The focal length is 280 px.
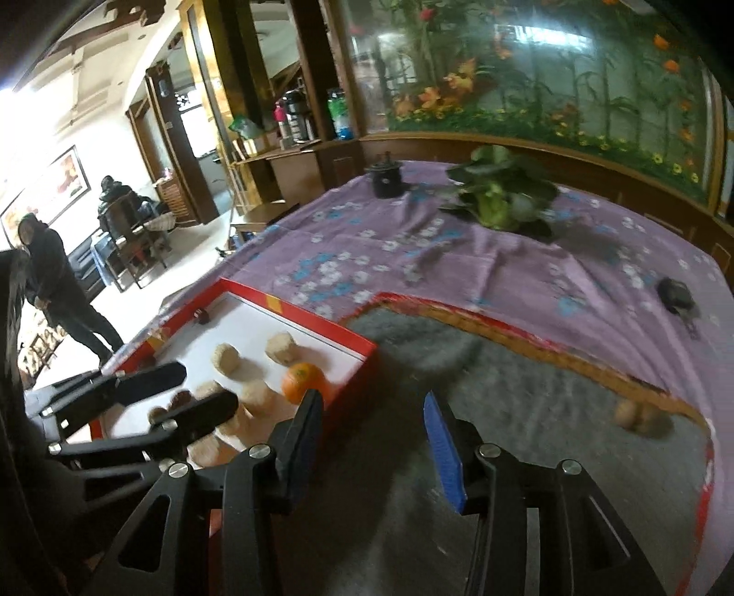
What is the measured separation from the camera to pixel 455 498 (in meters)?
0.069

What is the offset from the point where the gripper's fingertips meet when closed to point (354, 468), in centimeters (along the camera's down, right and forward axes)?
(5.7, -1.2, 4.1)

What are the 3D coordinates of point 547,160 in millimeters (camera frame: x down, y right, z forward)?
(-673, 720, 835)

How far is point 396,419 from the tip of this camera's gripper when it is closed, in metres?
0.071

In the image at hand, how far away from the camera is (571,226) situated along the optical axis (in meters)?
0.338

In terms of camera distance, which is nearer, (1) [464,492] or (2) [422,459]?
(1) [464,492]

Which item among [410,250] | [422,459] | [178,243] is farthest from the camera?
[178,243]

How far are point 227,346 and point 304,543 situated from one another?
18.0 centimetres

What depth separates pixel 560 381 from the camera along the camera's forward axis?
18.0 centimetres

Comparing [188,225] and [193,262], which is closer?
[193,262]

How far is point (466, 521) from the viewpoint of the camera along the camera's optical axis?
134 mm

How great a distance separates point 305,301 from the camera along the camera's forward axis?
31.2cm

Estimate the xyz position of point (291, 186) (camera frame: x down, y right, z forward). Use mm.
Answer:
(-868, -491, 1554)

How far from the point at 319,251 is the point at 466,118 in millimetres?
1113

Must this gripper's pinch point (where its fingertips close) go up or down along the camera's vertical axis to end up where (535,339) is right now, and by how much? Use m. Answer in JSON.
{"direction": "up", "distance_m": 0.025}

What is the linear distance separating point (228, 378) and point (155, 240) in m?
3.472

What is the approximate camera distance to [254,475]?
6.5cm

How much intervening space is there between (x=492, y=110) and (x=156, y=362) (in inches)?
55.32

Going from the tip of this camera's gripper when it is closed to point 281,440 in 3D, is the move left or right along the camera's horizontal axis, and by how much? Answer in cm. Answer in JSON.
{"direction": "left", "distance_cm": 2.9}

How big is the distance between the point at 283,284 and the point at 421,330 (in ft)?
0.640

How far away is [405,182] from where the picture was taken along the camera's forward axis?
1.725 ft

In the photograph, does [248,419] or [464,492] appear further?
[248,419]

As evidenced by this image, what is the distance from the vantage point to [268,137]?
1.569 m

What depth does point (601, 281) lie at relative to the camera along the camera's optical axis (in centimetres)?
24.8

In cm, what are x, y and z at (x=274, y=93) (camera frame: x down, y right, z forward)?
(-170.5, -70.5, 145.8)

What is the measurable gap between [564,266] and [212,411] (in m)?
0.367

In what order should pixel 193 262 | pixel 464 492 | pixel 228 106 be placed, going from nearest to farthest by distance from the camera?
pixel 464 492, pixel 228 106, pixel 193 262
